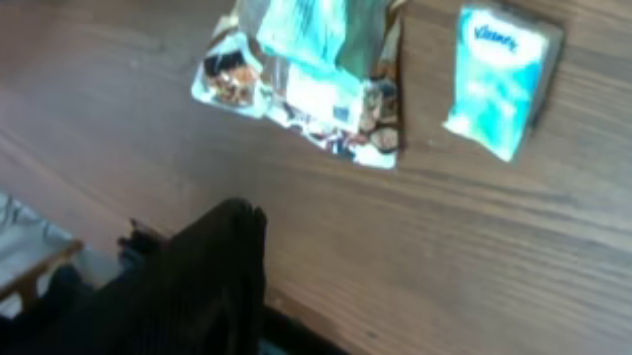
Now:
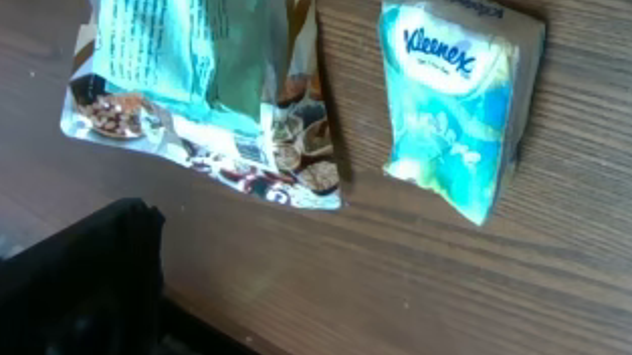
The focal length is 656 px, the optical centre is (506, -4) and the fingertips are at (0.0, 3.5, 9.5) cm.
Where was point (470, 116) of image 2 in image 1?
[513, 82]
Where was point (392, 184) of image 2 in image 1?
[434, 150]
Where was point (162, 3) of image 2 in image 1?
out of view
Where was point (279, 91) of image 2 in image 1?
[373, 69]
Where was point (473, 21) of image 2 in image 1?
[520, 22]
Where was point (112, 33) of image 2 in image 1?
[280, 12]
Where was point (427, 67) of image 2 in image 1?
[487, 49]
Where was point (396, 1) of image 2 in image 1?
[471, 7]
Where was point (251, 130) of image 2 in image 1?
[356, 89]
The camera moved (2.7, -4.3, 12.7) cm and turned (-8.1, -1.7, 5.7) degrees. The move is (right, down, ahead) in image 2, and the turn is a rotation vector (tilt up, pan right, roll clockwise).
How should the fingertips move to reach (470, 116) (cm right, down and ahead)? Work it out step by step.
Match in image 1: (513, 82)
Lens distortion: small
With the camera's turn undone = (513, 82) rotated by (8.1, 1.7, -5.7) degrees = (536, -13)
Shift in y = -13 - 116 = -129 px
Pixels from centre = -13 - (-4) = -9 px
Depth = (focal length × move down - pixels from centre × move ahead) / shift = (656 × (-4.3) - (-9) × 12.7) / (-129) = (-2820.8 - (-114.3)) / (-129) = -2706.5 / (-129) = 21.0 cm
Right of the camera = (x - centre x) × depth / focal length = (470 - 506) × 21.0 / 656 = -1.2 cm
Down from the camera = (y - centre y) × depth / focal length = (116 - (-4)) × 21.0 / 656 = 3.8 cm
From the fingertips = (right, down, depth) - fingertips = (-1.2, 3.8, 21.0) - (0.0, 3.5, 9.5) = (-1.2, 0.3, 11.5) cm
If I closed now, would that point be between the fingertips? no
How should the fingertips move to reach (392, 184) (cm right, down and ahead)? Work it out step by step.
Match in image 1: (434, 150)
Lens distortion: small
With the camera's turn undone = (434, 150) rotated by (8.1, 1.7, -5.7) degrees = (466, 60)
Shift in y = 60 - 184 = -124 px
Pixels from centre = 60 - (-4) = 64 px
Depth = (focal length × move down - pixels from centre × move ahead) / shift = (656 × (-4.3) - 64 × 12.7) / (-124) = (-2820.8 - 812.8) / (-124) = -3633.6 / (-124) = 29.3 cm
Right of the camera = (x - centre x) × depth / focal length = (392 - 506) × 29.3 / 656 = -5.1 cm
Down from the camera = (y - centre y) × depth / focal length = (184 - (-4)) × 29.3 / 656 = 8.4 cm
From the fingertips = (right, down, depth) - fingertips = (-5.1, 8.4, 29.3) - (0.0, 3.5, 9.5) = (-5.1, 4.9, 19.8) cm
If I closed now, would that point be between the fingertips? no
